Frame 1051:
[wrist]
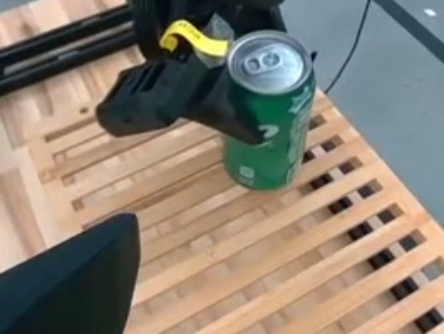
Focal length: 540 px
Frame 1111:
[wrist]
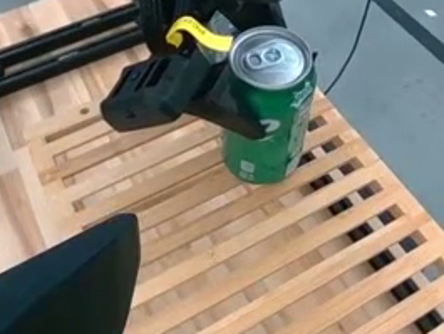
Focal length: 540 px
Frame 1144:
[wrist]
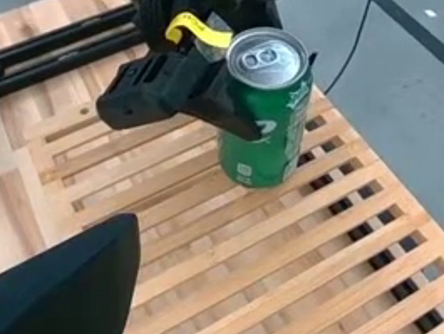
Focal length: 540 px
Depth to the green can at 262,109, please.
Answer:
about 0.35 m
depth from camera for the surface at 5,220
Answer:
about 0.66 m
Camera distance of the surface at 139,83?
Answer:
about 0.29 m
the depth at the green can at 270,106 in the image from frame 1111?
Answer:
about 0.36 m
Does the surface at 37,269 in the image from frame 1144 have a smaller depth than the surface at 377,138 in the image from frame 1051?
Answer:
yes
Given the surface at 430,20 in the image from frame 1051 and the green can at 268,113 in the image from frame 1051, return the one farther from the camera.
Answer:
the surface at 430,20 in the image from frame 1051
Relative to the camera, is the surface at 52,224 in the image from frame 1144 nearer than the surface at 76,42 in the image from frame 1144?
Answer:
yes
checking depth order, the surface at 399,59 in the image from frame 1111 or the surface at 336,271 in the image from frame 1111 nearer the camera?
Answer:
the surface at 336,271 in the image from frame 1111
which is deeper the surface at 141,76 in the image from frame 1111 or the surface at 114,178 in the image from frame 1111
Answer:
the surface at 114,178 in the image from frame 1111
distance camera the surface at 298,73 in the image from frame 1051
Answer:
about 0.35 m
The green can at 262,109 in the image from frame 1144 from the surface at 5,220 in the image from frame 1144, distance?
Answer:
about 0.42 m
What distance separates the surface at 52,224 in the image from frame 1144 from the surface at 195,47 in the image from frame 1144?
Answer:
about 0.41 m
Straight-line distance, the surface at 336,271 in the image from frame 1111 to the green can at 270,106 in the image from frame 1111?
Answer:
about 0.13 m
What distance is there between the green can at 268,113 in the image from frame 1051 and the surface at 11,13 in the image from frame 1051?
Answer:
about 0.66 m
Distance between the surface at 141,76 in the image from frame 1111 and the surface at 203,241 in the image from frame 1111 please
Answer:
about 0.17 m
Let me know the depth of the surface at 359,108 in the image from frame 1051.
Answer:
about 1.78 m
